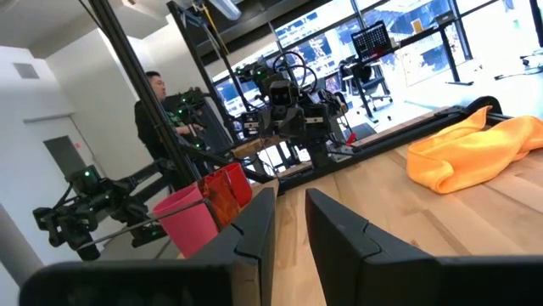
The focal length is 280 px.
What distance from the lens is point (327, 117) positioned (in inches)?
23.18

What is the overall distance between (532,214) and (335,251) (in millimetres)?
401

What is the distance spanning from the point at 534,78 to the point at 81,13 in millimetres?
5825

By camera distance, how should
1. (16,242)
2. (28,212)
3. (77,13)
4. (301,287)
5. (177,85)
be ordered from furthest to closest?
(177,85) → (77,13) → (28,212) → (16,242) → (301,287)

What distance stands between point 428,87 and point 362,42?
1.469 metres

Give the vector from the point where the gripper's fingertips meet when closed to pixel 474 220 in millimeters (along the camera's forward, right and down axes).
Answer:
(256, 264, 72)

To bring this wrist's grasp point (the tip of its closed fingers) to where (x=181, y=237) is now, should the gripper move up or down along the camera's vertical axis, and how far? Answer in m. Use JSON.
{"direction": "down", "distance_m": 0.110}

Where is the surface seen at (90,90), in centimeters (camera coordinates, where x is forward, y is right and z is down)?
(404.0, -265.1, -91.8)

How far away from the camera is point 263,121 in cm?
56.7

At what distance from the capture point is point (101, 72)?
3.974 meters

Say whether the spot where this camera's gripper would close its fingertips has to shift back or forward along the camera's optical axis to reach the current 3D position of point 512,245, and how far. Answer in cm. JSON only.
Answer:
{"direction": "forward", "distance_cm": 19.7}

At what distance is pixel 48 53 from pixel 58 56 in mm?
114

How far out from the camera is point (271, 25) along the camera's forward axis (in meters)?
4.297

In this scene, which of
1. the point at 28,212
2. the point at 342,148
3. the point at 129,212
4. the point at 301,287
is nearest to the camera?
the point at 301,287

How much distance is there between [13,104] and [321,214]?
459.4 centimetres

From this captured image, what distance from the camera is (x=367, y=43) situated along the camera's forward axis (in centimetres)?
393.9

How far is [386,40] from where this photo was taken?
12.752 ft

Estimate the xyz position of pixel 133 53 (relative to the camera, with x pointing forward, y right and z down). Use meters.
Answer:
(0.693, -0.344, -0.250)

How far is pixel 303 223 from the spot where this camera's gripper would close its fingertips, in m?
0.472

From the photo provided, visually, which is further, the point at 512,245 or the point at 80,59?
the point at 80,59

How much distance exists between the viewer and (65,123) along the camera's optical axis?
3.966 metres

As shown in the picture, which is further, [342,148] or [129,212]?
[129,212]

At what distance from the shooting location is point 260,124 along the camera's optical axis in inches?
22.40

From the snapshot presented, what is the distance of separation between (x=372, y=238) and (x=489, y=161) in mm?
504

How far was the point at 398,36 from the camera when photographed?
4.151 metres

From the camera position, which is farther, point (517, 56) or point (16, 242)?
point (517, 56)

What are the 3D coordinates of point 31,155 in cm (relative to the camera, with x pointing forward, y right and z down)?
(331.9, -289.6, 4.0)
